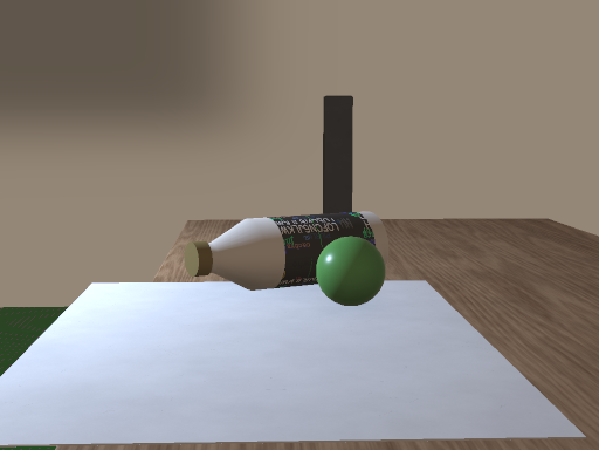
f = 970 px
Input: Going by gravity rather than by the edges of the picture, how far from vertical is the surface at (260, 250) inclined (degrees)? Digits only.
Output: 14
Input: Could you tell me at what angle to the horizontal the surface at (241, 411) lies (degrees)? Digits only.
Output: 0
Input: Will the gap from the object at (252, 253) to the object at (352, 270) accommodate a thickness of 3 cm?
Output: yes
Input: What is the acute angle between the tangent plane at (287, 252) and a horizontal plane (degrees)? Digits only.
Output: 82
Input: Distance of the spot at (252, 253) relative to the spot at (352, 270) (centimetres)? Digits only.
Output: 11
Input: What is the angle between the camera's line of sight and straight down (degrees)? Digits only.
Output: 84
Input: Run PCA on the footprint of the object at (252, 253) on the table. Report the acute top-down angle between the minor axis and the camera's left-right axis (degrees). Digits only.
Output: 59
